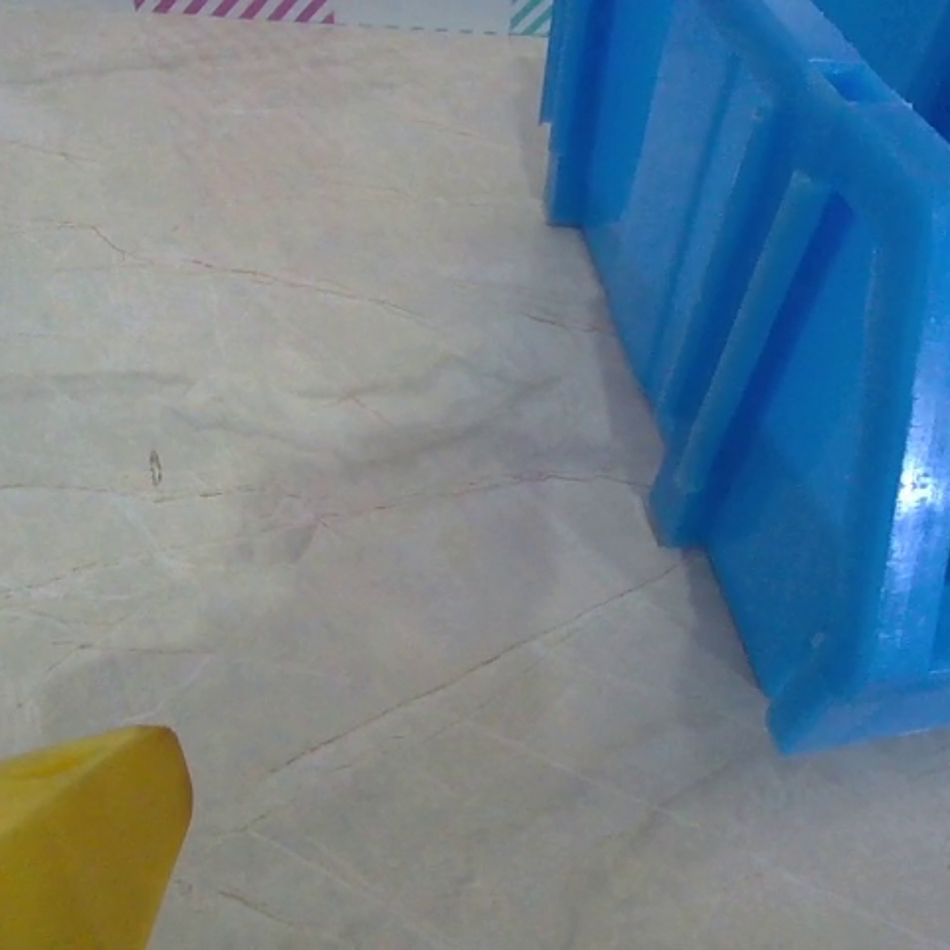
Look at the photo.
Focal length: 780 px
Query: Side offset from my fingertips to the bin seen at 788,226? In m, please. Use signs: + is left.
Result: -0.034
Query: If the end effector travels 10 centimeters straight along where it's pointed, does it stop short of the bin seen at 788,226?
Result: nope
